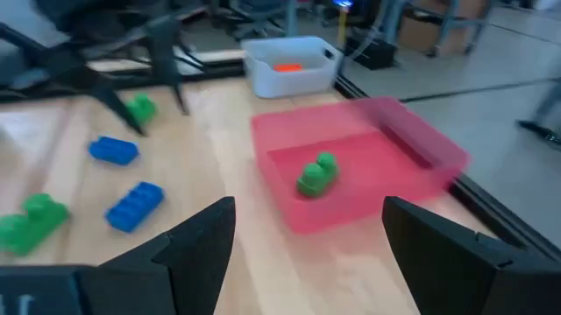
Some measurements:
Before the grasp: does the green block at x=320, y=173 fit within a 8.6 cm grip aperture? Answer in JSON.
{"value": true}
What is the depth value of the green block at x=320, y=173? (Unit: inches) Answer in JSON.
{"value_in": 14}
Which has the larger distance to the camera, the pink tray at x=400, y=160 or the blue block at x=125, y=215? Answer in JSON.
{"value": "pink tray"}
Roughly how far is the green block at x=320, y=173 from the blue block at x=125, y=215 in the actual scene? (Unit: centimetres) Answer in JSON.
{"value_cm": 23}
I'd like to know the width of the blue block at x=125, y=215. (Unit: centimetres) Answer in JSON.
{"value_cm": 3}
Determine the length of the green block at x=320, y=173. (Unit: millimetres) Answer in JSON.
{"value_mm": 65}
